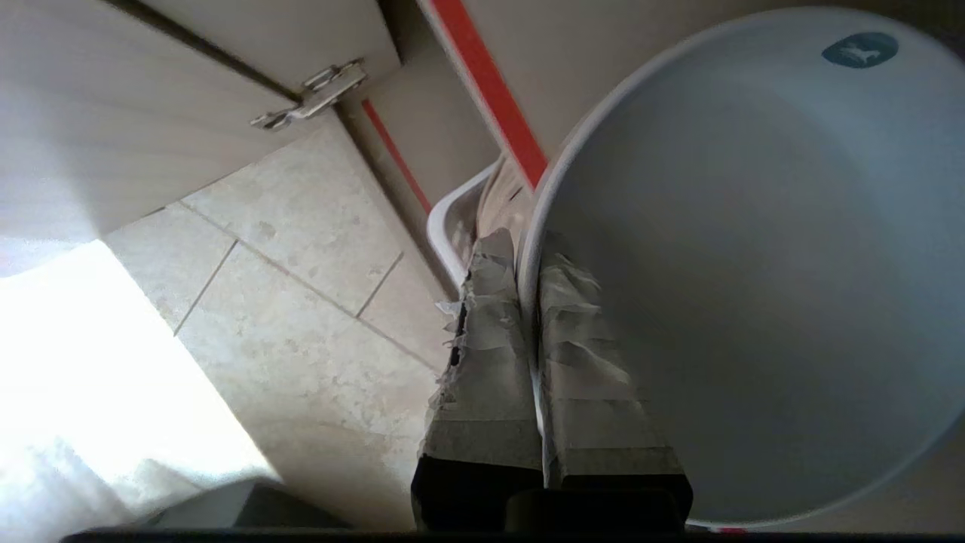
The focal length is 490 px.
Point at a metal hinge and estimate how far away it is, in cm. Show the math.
Position in the image: (336, 80)
Edges: (262, 128), (361, 66)
Size in pixels = sqrt((361 - 262)**2 + (128 - 66)**2) = 117 px
Actual size ~ 11.1 cm
Distance from the camera = focal length * actual size / size in pixels = 490 * 11.1 / 117 = 46.5 cm
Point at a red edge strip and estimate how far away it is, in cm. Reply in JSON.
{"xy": [503, 115], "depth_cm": 15.8}
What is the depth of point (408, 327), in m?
0.680
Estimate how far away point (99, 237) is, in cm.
62.8
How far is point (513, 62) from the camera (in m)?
0.153
